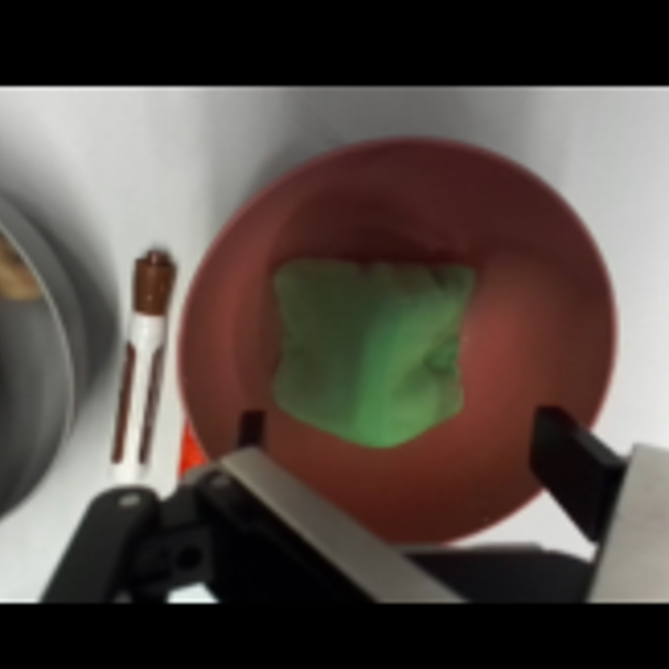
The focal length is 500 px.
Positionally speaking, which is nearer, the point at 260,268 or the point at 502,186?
the point at 502,186

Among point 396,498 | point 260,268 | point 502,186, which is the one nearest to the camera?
point 502,186

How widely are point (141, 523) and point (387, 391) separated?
0.138m

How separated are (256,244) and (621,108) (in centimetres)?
17.4

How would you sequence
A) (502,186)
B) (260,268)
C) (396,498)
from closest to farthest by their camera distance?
(502,186) → (260,268) → (396,498)

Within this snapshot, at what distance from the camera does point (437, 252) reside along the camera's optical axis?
0.796ft

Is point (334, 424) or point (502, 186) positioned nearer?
point (502, 186)

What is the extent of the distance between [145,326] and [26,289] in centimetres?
5.3

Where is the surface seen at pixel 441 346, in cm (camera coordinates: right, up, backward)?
(5.1, -0.6, -24.4)

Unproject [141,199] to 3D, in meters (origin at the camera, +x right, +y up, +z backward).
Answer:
(-0.090, 0.063, -0.228)

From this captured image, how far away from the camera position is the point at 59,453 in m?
0.197

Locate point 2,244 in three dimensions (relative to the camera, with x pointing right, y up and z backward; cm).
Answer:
(-12.4, 3.4, -17.9)

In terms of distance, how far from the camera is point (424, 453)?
0.258m

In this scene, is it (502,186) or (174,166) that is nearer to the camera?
(502,186)

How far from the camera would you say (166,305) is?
0.764ft

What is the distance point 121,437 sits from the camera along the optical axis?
9.75 inches

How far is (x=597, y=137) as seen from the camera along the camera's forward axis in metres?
0.236

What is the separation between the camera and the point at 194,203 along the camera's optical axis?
0.756 ft

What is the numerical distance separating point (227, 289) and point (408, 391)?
92 mm

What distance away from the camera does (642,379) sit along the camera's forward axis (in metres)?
0.277

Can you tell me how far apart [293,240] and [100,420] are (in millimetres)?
144

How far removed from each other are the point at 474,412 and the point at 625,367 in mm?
89

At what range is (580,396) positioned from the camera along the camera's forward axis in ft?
0.706
